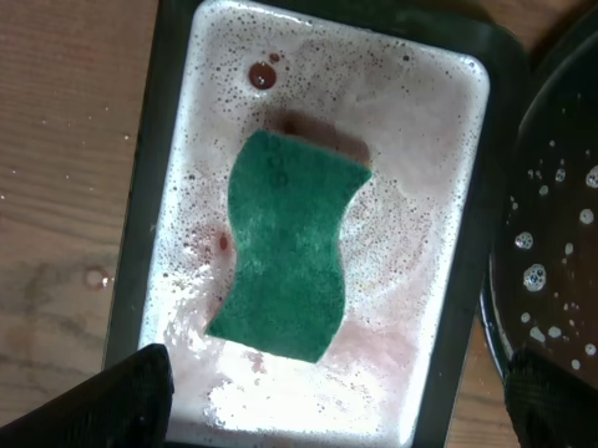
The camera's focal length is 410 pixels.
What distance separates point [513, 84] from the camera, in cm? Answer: Looks like 23 cm.
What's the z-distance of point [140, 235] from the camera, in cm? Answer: 24 cm from the camera.
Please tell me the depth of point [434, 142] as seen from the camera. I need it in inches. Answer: Estimated at 9 in.
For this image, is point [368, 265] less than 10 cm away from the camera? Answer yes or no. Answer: no
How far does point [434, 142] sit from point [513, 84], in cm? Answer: Roughly 6 cm.
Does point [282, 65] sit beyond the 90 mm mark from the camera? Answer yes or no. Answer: yes
